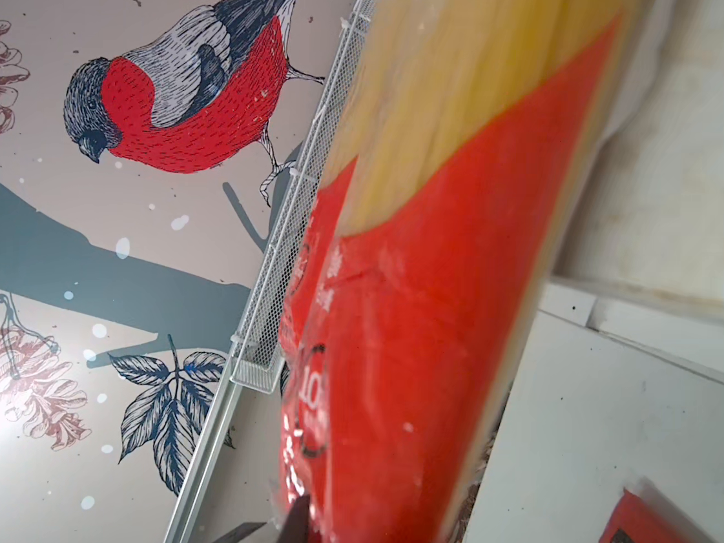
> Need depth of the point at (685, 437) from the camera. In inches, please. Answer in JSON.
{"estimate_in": 14.8}
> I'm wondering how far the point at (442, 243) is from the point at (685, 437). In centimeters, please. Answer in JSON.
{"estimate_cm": 42.9}
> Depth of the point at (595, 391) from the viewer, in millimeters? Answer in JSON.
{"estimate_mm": 475}
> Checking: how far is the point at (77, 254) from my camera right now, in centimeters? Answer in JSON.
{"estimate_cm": 53.8}
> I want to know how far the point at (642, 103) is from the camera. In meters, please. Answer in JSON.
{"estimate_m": 0.057}
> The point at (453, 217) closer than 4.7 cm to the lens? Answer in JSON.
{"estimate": false}
